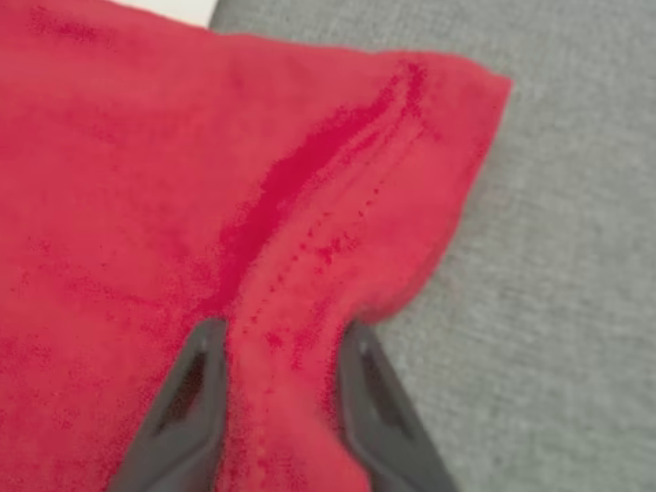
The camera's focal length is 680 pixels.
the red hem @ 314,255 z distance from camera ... 98 millimeters
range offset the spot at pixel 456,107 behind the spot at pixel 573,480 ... 25 millimeters
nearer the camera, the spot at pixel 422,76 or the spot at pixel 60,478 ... the spot at pixel 60,478
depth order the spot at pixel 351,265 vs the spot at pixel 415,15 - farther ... the spot at pixel 415,15
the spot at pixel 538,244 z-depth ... 117 millimeters
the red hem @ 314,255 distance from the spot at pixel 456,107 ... 40 millimeters
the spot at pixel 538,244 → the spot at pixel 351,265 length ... 37 millimeters
